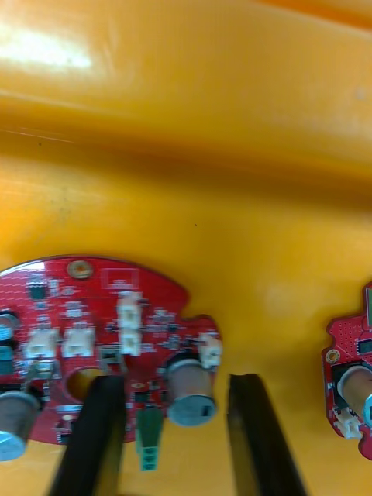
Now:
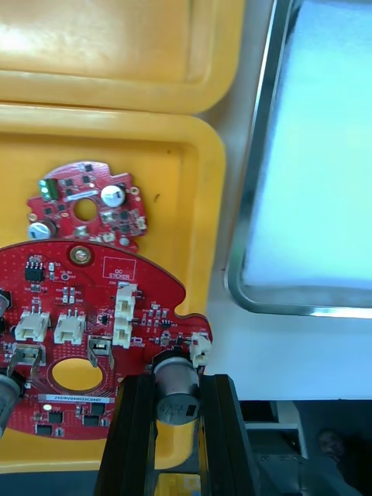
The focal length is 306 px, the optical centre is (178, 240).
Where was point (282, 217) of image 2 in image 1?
out of view
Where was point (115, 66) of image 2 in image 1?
out of view
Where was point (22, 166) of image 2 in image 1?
[342, 257]
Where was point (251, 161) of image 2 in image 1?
out of view
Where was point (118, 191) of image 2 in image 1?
out of view
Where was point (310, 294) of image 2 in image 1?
out of view
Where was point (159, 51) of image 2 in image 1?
out of view
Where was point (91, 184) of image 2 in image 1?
out of view
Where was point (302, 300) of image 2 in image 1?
out of view
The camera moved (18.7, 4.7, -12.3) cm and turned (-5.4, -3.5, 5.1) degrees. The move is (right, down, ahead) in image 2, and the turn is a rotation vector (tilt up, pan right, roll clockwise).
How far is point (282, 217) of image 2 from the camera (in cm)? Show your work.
Match in image 1: out of view, so can't triangulate
Estimated depth ≈ 26.2 cm
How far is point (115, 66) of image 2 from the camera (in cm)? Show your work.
Match in image 1: out of view, so can't triangulate
Estimated depth ≈ 21.3 cm
